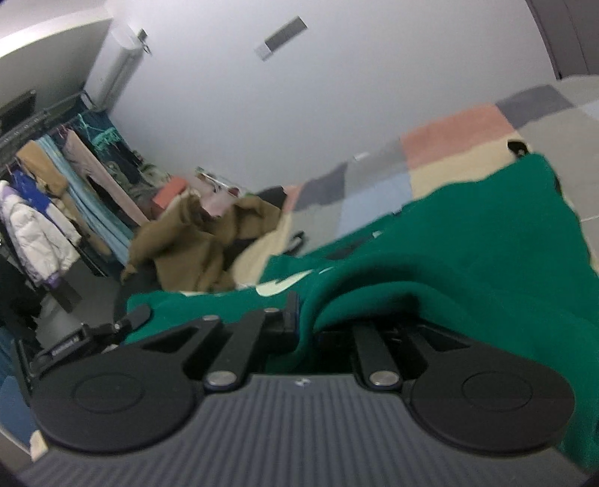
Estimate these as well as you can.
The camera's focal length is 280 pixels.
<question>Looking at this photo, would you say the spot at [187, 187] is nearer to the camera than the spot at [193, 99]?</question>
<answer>No.</answer>
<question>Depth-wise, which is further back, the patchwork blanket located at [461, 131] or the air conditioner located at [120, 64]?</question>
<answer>air conditioner</answer>
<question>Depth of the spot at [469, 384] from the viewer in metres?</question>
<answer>0.05</answer>
